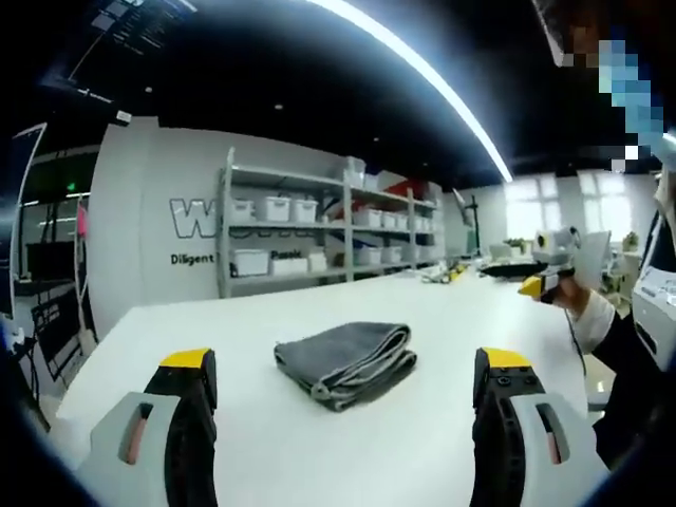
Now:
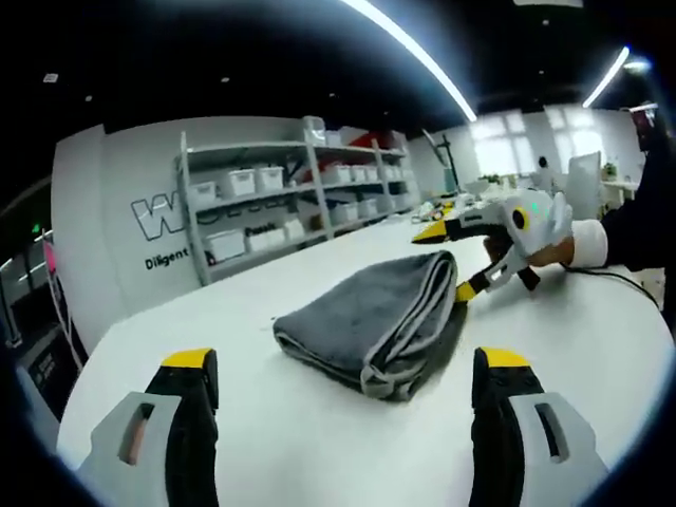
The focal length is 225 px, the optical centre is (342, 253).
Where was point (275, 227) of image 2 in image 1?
[300, 256]
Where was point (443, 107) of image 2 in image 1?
[479, 164]
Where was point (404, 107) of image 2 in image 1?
[443, 160]
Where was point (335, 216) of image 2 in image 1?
[359, 257]
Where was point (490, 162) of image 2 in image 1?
[518, 225]
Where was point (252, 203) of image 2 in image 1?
[283, 229]
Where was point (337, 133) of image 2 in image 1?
[375, 178]
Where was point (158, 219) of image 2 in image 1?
[193, 221]
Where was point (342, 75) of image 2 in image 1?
[388, 121]
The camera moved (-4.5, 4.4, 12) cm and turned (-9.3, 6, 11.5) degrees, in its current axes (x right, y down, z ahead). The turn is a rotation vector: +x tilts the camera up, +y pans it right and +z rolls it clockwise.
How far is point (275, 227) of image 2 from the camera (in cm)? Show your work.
In image 1: (300, 256)
Lens distortion: small
With the camera's turn undone = (300, 256) rotated by (9.3, -6, -11.5) degrees = (272, 230)
Parallax in x = 272 - 275 = -3 px, too small to triangulate
Depth by eye ≈ 286.1 cm
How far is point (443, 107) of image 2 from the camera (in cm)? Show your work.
In image 1: (479, 164)
Lens distortion: too large to triangulate
Depth by eye ≈ 392.3 cm
